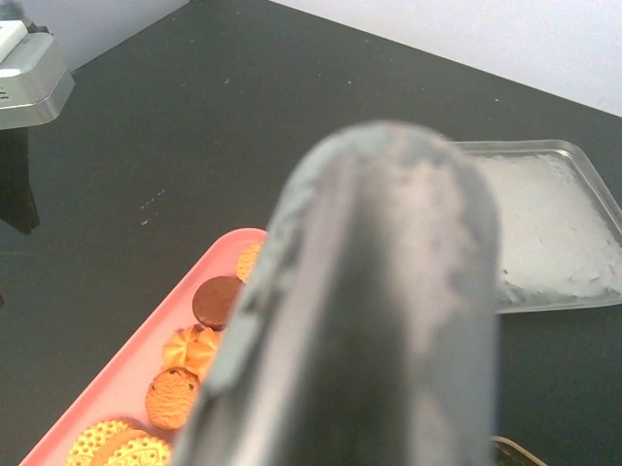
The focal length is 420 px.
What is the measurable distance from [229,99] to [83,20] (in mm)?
292

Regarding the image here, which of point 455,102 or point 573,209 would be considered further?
point 455,102

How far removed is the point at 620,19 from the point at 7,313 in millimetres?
646

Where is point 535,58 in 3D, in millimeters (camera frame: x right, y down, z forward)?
(270, -211, 503)

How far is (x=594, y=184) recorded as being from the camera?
1.314ft

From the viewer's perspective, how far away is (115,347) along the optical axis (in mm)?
329

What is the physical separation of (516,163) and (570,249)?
10.7cm

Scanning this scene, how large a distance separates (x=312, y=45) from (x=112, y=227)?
1.182 ft

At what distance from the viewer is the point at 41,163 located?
0.456m

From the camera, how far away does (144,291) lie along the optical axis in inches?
14.05

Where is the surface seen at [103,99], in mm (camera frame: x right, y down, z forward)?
(-257, -166, 519)

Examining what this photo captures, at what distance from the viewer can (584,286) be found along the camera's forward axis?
336 millimetres

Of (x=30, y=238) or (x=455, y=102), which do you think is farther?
(x=455, y=102)

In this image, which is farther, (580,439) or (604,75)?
(604,75)

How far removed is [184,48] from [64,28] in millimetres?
176

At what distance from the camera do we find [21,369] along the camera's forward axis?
321 mm

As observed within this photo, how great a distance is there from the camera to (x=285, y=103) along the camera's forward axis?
1.639 feet

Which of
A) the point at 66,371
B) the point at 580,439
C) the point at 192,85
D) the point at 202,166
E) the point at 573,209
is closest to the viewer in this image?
the point at 580,439

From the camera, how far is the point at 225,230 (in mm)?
392

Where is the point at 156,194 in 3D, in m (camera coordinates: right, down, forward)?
(-0.154, -0.039, 0.422)

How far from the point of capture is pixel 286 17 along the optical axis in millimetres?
619

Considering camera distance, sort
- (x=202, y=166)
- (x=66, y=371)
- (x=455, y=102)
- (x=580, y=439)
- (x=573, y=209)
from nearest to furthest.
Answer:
(x=580, y=439), (x=66, y=371), (x=573, y=209), (x=202, y=166), (x=455, y=102)

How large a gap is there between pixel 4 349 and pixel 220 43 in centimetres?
45.4
